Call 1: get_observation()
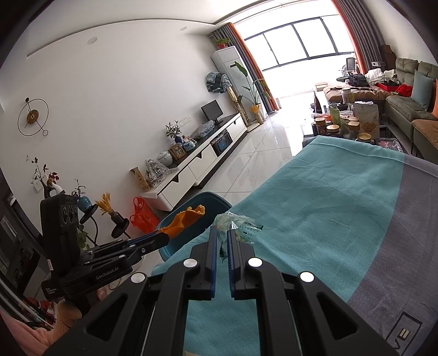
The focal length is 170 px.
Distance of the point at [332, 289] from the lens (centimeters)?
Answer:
roughly 11cm
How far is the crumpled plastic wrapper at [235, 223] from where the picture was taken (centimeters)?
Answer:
roughly 14cm
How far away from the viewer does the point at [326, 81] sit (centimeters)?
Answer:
roughly 301cm
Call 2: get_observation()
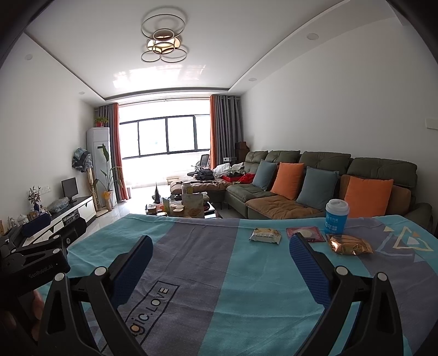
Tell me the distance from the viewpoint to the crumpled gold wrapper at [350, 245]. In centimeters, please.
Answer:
roughly 24cm
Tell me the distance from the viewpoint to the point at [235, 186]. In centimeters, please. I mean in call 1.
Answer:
roughly 170cm
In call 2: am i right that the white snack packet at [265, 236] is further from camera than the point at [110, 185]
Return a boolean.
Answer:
false
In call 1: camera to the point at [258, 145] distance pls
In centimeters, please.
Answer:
roughly 227cm
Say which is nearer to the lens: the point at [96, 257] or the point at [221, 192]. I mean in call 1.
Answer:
the point at [96, 257]
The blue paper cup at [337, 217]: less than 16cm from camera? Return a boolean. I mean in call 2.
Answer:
false
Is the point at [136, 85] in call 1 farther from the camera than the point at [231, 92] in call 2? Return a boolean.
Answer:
false
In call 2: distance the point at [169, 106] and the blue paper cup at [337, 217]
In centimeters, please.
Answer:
roughly 468cm
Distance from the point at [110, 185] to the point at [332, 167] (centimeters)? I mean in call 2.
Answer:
roughly 371cm
